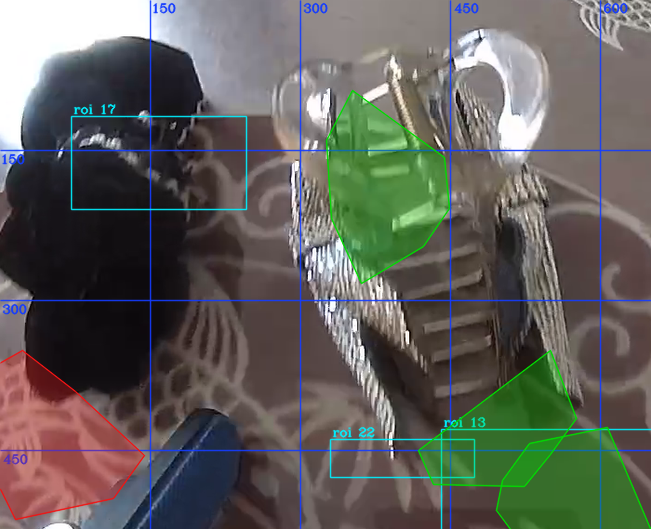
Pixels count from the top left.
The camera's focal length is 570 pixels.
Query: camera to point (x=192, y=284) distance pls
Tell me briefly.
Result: Measured from the camera, point (x=192, y=284) is 14.2 centimeters away.
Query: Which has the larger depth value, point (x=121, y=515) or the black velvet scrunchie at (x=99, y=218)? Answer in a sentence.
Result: Depth comparison of point (x=121, y=515) and the black velvet scrunchie at (x=99, y=218): the farther is the black velvet scrunchie at (x=99, y=218).
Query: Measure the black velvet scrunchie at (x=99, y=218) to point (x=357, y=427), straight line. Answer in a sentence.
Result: Measured in 3D, the distance from the black velvet scrunchie at (x=99, y=218) to point (x=357, y=427) is 6.8 centimeters.
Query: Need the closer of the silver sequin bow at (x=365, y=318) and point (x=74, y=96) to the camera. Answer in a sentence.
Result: Comparing the silver sequin bow at (x=365, y=318) and point (x=74, y=96), the smaller distance from the camera belongs to the silver sequin bow at (x=365, y=318).
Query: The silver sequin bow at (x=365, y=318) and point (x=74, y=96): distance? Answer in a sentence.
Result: distance from the silver sequin bow at (x=365, y=318) to point (x=74, y=96) is roughly 9.6 centimeters
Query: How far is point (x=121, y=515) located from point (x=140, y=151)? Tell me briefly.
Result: The estimated distance from point (x=140, y=151) to point (x=121, y=515) is 7.9 centimeters.
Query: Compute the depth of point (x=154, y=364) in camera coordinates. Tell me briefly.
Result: From the lens, point (x=154, y=364) is about 13.3 centimeters away.
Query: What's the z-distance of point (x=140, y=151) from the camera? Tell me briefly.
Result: Along the camera's viewing axis, point (x=140, y=151) is 12.7 centimeters out.
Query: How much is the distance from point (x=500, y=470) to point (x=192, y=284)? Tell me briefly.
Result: Between point (x=500, y=470) and point (x=192, y=284), the distance is 8.5 centimeters.
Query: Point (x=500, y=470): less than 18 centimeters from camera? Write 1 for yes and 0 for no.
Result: 1
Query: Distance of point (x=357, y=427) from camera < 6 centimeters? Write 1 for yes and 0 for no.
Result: 0
